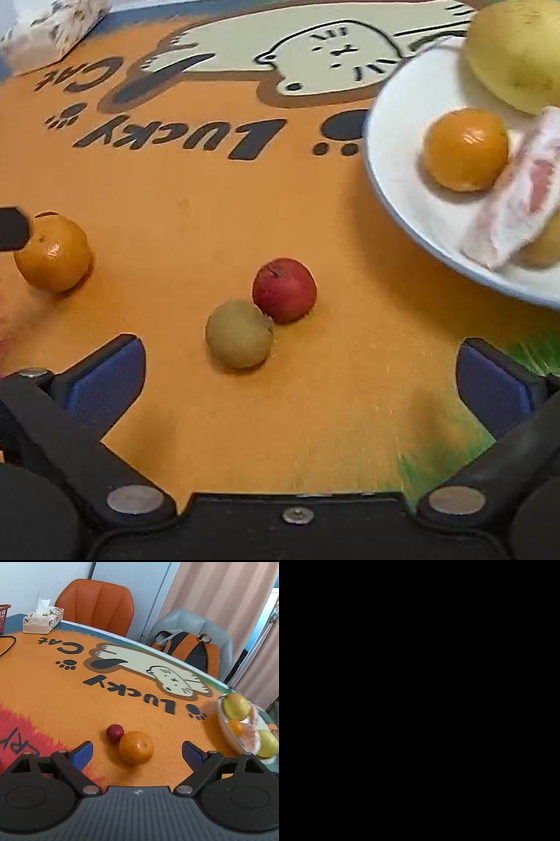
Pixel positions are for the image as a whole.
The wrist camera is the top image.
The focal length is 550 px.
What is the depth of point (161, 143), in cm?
37.1
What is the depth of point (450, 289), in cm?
21.7
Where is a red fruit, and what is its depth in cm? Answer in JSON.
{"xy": [284, 290], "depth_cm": 21.9}
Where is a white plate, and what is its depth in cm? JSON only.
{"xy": [400, 204], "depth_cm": 20.9}
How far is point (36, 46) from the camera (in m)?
0.57
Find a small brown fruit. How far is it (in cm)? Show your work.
Location: (239, 333)
Edge pixels: (213, 312), (264, 361)
Size in pixels = √((264 − 213)² + (361 − 312)²) = 71 px
Real size ≈ 2.8 cm
Depth = focal length × real size / size in pixels = 550 × 2.8 / 71 = 21.7 cm
